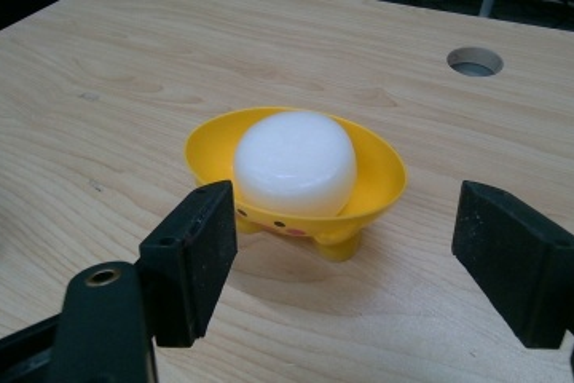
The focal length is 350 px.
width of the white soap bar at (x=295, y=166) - 62 mm
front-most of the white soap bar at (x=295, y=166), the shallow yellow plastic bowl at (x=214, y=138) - the white soap bar
